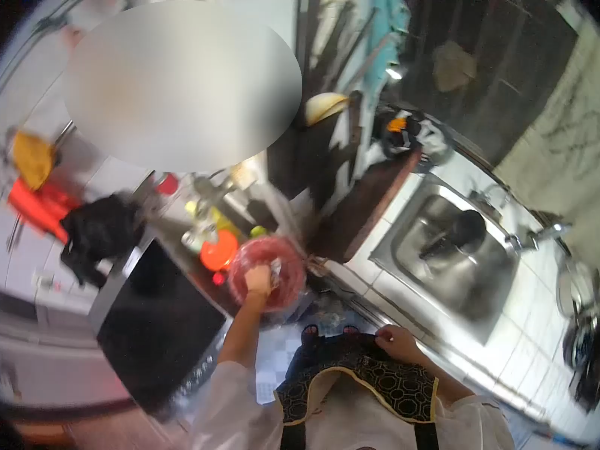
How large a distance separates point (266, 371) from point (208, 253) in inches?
37.53

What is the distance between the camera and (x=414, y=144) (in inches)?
26.66

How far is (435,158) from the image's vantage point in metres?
0.663

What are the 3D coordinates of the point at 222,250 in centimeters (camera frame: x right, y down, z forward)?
(-25.0, 8.1, 71.8)

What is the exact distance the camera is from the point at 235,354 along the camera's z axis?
38.6 centimetres

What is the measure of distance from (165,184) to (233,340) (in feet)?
2.203

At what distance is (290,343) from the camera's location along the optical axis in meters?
1.267

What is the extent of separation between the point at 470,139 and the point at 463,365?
827 mm

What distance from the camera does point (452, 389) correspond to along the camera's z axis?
291 millimetres

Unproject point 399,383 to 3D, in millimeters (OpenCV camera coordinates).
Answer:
(149, 241, 266)

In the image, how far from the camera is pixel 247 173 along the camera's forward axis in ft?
1.039

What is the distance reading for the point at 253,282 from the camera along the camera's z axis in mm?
586

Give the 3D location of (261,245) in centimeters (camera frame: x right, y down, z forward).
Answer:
(-11.6, 6.1, 69.7)

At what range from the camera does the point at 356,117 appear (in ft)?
1.348

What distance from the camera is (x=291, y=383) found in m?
0.321
